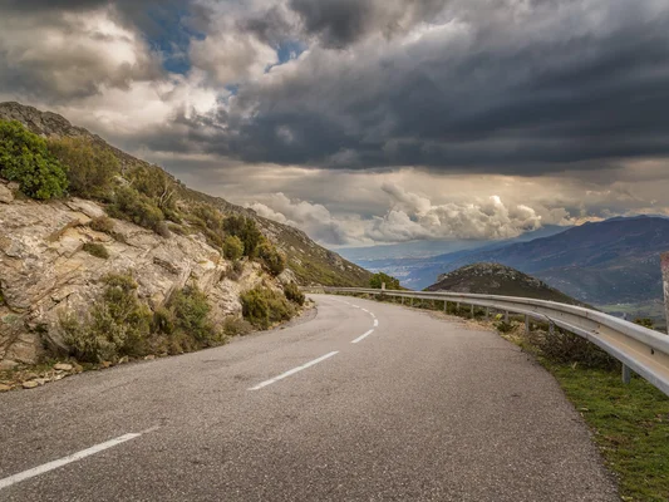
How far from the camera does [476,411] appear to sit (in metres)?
4.96

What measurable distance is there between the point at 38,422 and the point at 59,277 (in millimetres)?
5254

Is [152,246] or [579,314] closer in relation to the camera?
[579,314]

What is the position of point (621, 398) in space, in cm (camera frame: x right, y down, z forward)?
(381, 196, 565)

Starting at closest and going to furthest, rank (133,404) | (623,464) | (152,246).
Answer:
(623,464) < (133,404) < (152,246)

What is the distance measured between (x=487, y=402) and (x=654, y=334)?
6.45 feet

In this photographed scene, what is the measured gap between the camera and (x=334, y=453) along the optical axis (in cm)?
367

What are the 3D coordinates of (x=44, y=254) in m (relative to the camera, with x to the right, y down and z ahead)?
(-6.17, 0.07, 9.04)

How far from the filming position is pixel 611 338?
6.52 m

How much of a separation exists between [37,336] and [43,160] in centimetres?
483

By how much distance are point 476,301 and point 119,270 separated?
47.4 ft

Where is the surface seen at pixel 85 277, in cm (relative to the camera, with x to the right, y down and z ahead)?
(-561, 61, 959)

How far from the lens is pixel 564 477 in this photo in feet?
10.9

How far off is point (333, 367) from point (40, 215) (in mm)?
7636

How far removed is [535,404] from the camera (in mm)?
5308

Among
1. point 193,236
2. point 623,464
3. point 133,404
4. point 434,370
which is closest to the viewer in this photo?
point 623,464

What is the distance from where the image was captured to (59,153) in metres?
11.4

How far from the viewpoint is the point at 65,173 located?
450 inches

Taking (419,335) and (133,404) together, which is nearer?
(133,404)

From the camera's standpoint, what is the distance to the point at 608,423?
4656 mm

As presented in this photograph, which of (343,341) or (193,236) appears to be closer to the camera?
(343,341)

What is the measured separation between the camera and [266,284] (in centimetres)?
2118

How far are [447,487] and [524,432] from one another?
1.62m
